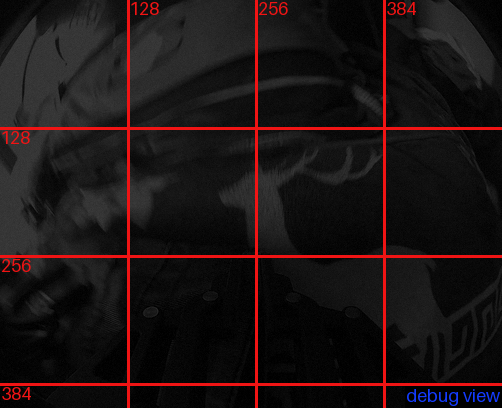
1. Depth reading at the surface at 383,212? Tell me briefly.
About 4.7 in.
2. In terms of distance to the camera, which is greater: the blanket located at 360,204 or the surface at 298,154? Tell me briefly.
The surface at 298,154 is the farther one.
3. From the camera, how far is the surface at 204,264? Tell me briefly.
That's 5.0 in.
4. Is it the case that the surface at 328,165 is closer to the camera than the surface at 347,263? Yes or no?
no
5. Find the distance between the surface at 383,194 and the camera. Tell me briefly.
The camera is 4.9 in from the surface at 383,194.
